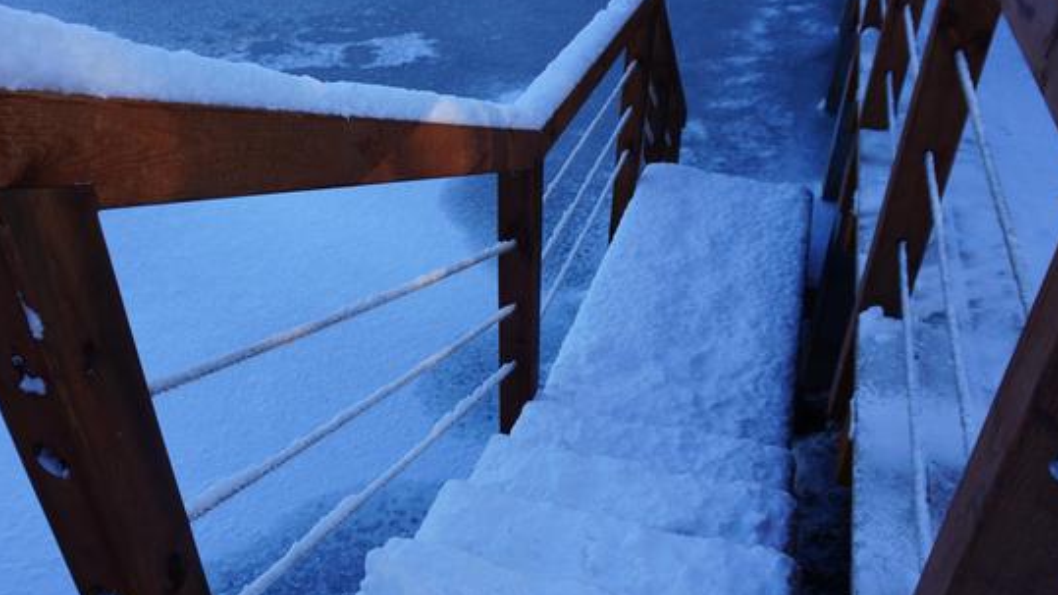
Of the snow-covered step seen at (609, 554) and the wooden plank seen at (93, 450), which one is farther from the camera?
the snow-covered step
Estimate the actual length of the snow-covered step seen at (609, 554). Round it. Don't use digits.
ninety-one centimetres
